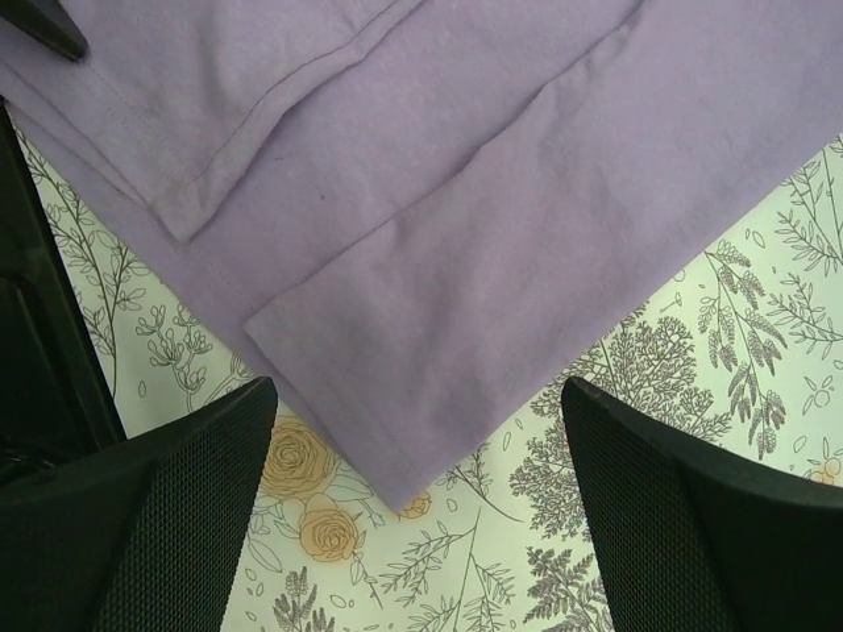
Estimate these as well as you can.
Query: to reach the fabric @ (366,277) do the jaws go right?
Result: No.
